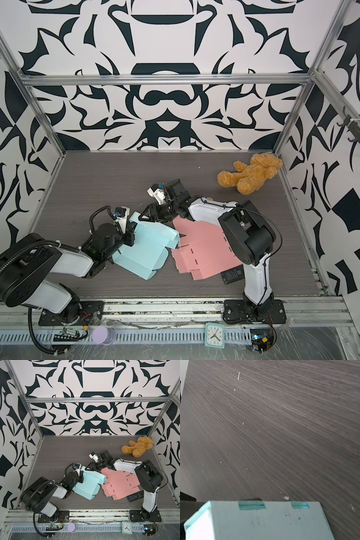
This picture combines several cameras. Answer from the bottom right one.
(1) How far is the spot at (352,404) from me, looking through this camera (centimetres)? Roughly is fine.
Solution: Approx. 15 cm.
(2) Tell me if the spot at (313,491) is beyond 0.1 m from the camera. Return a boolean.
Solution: True
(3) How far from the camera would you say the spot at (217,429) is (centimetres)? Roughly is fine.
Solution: Approx. 30 cm.
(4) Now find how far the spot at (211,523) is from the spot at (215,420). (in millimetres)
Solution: Approx. 252 mm.
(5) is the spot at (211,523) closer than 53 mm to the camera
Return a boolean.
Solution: False
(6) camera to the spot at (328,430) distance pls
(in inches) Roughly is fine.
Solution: Approx. 6 in.
